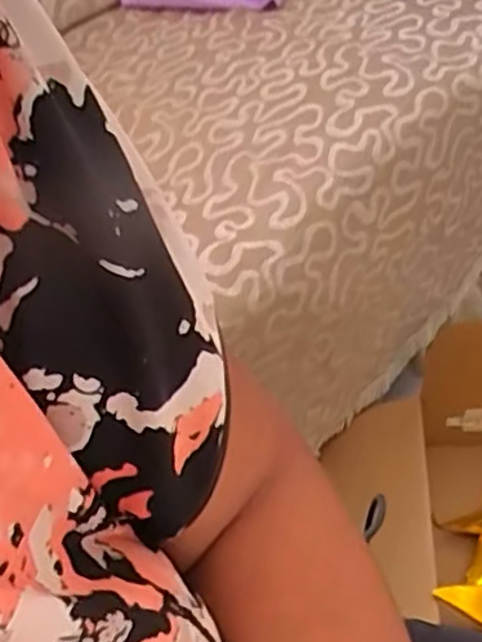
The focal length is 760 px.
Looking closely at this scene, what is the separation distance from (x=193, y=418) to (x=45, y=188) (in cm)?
9.4

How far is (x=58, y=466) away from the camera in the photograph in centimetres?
23.1

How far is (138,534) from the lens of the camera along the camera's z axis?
0.933 feet

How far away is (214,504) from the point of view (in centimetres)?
31.0

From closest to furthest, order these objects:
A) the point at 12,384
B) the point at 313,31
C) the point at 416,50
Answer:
the point at 12,384 < the point at 416,50 < the point at 313,31

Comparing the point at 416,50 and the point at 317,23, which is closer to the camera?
the point at 416,50

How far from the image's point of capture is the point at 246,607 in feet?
0.973

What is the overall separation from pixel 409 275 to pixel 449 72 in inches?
9.15

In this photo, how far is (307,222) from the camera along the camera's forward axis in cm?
73.3

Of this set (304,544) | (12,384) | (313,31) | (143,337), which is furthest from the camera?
(313,31)

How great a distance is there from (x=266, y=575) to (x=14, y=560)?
0.111 m

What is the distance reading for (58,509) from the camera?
0.238 metres

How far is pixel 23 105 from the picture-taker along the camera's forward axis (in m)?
0.205

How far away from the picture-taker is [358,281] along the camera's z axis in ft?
2.553

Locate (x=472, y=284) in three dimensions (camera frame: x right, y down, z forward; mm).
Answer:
(315, -49, 1032)

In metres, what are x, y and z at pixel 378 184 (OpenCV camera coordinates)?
(0.139, -0.136, 0.778)

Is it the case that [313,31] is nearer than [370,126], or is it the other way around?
[370,126]

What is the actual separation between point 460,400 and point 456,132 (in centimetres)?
31.6

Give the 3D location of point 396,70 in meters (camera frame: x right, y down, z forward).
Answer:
(0.175, -0.279, 0.872)

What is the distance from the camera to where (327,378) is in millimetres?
815

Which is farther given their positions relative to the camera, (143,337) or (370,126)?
(370,126)

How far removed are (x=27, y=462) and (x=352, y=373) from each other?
0.671 metres

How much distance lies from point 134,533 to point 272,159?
563mm
